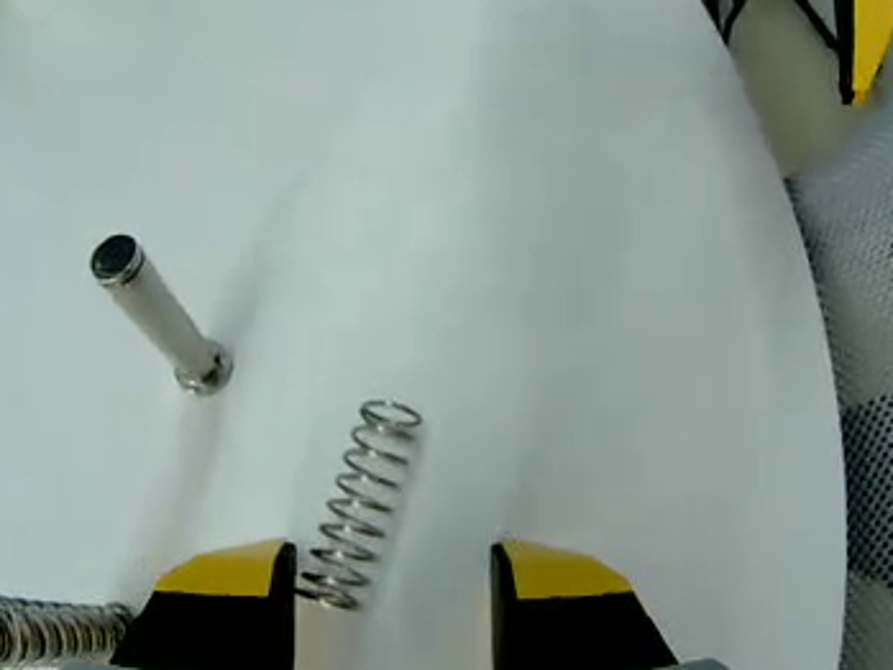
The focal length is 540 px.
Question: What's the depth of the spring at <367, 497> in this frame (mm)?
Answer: Close to 128 mm.

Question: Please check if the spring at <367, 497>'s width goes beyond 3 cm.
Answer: no

